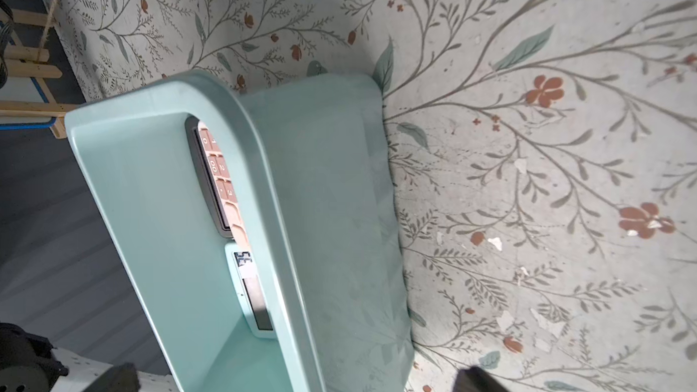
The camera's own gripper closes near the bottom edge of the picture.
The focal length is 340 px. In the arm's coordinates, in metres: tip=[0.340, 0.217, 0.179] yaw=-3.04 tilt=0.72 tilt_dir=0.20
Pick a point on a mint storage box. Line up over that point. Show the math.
Mint storage box: at (326, 209)
Going straight down, the gripper lands at: (483, 169)
Error right in the picture ≈ -0.046 m
Error up in the picture ≈ 0.001 m
Picture right, in the arm's axes = (cos(yaw), sin(yaw)) = (cos(-3.04), sin(-3.04)) = (-0.995, -0.101)
Picture up, in the arm's axes = (-sin(yaw), cos(yaw)) = (0.101, -0.995)
Move = error right * picture right + error up * picture up = -0.046 * (-0.995, -0.101) + 0.001 * (0.101, -0.995) = (0.046, 0.004) m
Goal = tip + move = (0.340, 0.217) + (0.046, 0.004) = (0.386, 0.221) m
Length of the move = sqrt(0.046^2 + 0.004^2) = 0.046 m
Already lined up (within 0.02 m)? 0.046 >= 0.02, so no
